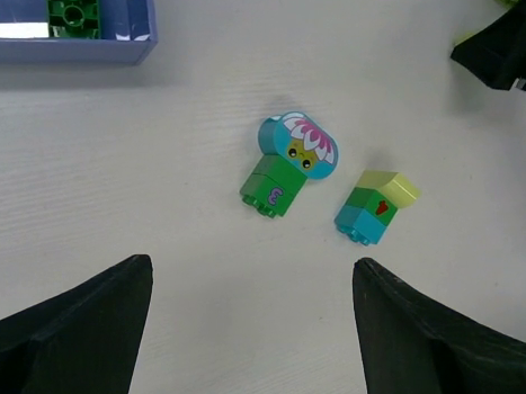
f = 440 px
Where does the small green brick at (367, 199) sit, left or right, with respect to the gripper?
right
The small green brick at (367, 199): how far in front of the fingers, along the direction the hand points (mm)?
169mm
